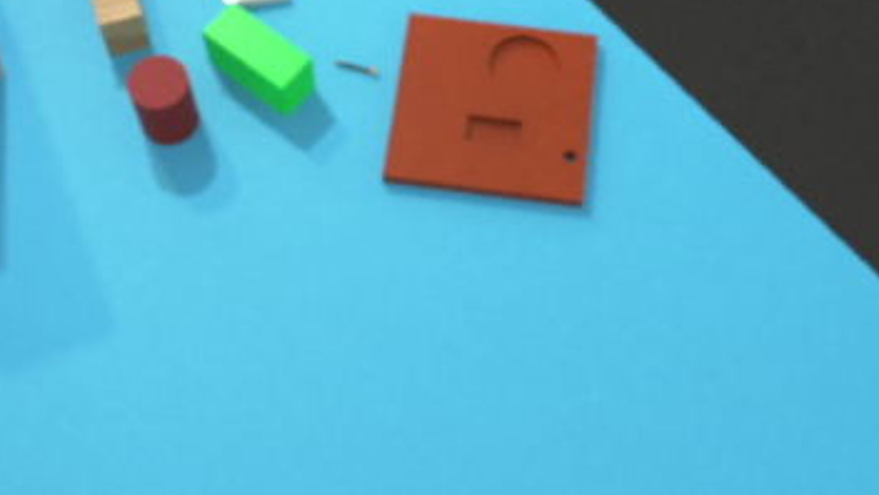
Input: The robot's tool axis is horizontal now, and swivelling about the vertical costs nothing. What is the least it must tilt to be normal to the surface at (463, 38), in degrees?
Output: 90
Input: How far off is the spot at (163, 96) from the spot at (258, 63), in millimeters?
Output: 61
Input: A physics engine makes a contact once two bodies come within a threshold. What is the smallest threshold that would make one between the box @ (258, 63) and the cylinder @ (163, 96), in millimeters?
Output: 28
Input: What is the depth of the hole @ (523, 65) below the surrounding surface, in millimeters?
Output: 6
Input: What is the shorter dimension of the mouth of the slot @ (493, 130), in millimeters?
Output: 18
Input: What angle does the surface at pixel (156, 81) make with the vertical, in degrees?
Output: 90
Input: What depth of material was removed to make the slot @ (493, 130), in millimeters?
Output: 6
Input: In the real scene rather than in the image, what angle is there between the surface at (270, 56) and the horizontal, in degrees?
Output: 0
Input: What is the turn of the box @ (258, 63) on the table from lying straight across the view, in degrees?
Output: 38
